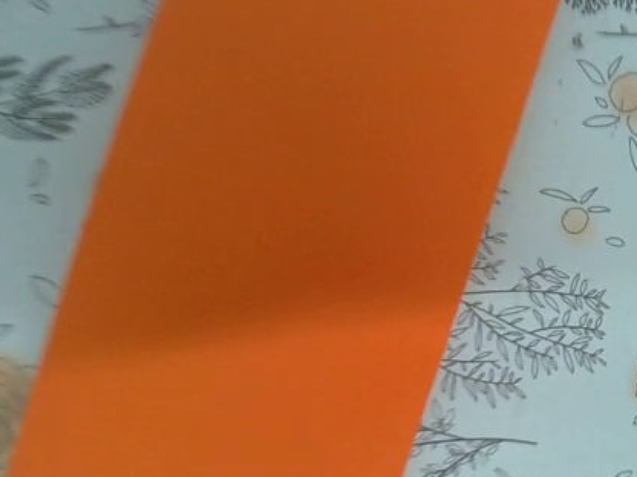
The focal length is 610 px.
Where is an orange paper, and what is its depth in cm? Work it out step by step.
Pixel: (316, 132)
Edge pixels: (110, 155), (466, 273)
Size in pixels = √((466 − 110)² + (273 − 155)²) = 375 px
Actual size ≈ 9.7 cm
Depth = focal length × actual size ÷ size in pixels = 610 × 9.7 ÷ 375 = 15.8 cm
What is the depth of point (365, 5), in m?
0.158
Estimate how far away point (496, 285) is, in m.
0.181
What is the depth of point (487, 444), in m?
0.184
